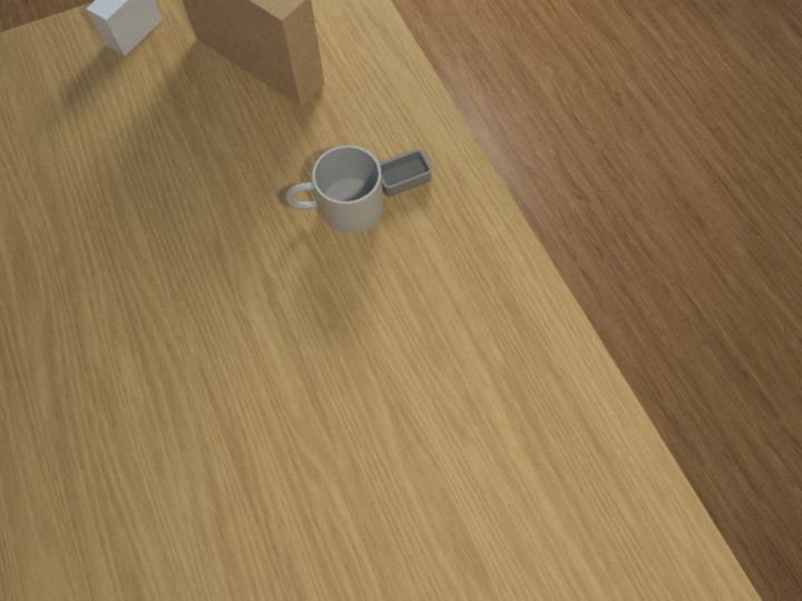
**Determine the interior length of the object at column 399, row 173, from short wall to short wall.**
63 mm

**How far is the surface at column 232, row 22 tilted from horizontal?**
90 degrees

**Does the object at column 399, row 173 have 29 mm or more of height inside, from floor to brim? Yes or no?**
no

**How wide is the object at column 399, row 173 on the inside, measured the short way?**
35 mm

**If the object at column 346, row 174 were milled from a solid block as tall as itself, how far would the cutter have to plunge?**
71 mm

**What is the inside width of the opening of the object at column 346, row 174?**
81 mm

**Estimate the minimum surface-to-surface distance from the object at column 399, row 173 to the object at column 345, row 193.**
6 mm

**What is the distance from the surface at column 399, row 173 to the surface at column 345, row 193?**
81 mm

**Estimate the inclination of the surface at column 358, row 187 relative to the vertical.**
90 degrees

